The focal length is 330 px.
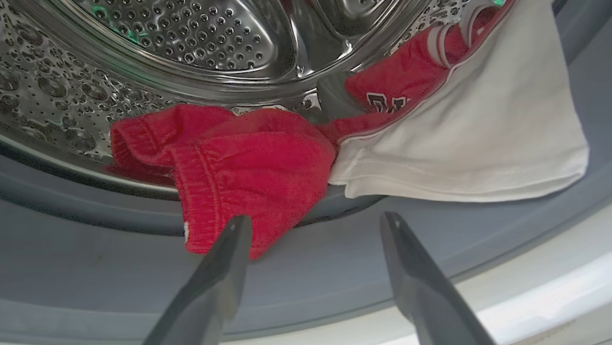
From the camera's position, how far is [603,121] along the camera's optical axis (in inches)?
4.44

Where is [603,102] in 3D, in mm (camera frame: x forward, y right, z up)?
(115, 108, 26)

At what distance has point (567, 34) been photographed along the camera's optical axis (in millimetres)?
137

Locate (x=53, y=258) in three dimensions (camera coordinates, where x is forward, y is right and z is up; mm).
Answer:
(125, -98, -34)

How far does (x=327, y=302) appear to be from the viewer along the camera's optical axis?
137mm

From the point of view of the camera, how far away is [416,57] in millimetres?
278

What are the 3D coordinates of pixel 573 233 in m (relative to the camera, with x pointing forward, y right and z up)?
(0.125, 0.106, -0.024)

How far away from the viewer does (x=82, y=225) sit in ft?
0.49

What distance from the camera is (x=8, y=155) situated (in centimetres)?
14.6

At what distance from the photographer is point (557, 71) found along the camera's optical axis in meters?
0.13

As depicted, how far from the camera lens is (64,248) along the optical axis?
0.430ft

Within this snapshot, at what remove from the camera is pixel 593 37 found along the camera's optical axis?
0.418 ft

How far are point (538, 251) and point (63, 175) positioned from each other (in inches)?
8.70
